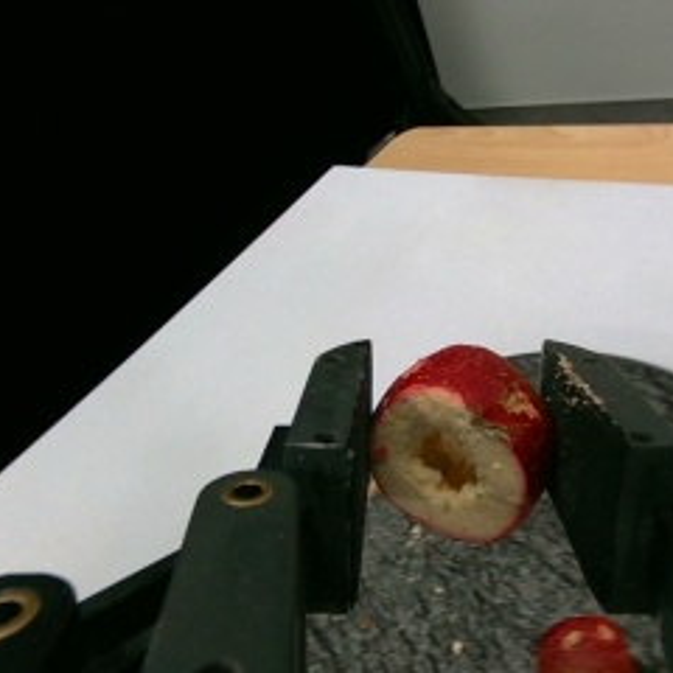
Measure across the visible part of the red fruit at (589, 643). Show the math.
Real size ~ 2.6 cm
Edge pixels: (539, 643), (626, 643)
Size in the image = 626 - 539 = 87 px
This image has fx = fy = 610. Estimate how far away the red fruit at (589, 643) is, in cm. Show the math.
Distance = focal length * real size / size in the image = 610 * 2.6 / 87 = 18.2 cm
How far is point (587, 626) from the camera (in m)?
0.183
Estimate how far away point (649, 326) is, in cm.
29.6
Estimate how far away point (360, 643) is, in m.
0.239
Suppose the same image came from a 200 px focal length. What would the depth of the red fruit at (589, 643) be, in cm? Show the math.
Distance = focal length * real size / size in the image = 200 * 2.6 / 87 = 6.0 cm
